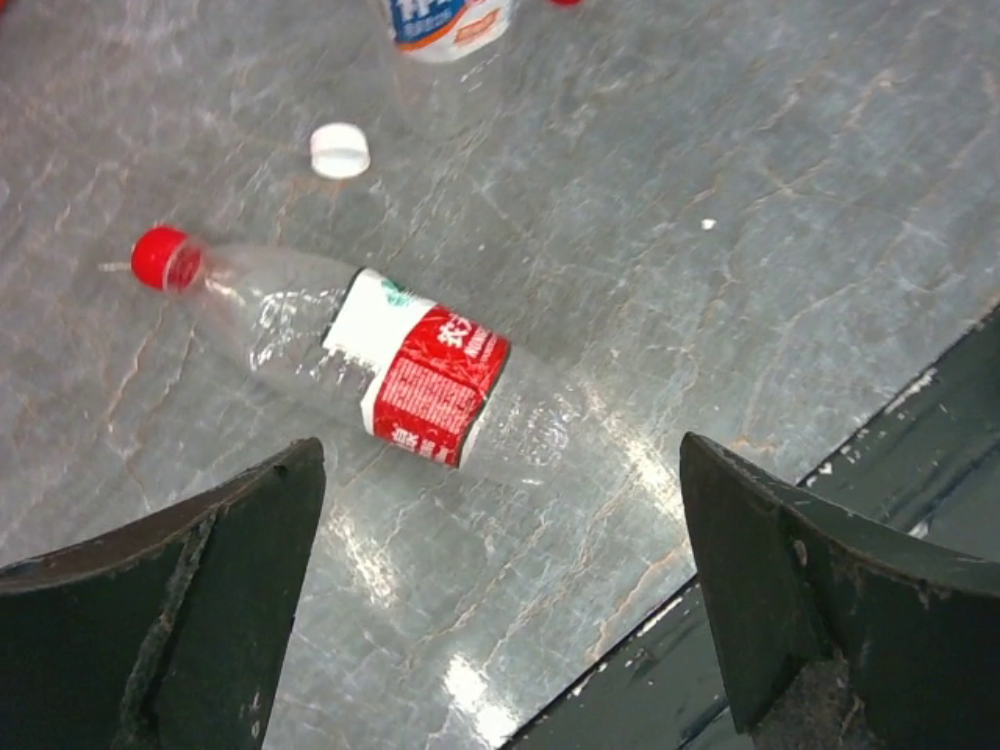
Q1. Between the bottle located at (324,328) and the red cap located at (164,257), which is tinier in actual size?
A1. red cap

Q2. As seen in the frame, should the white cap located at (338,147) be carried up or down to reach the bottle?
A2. down

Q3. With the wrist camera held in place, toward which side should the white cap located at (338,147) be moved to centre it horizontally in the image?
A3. right

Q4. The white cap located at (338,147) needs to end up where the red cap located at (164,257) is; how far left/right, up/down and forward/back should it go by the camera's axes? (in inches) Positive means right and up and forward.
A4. (-2.9, -2.5, -1.2)

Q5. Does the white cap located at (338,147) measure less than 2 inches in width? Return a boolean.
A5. true

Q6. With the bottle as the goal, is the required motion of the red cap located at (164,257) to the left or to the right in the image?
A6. right

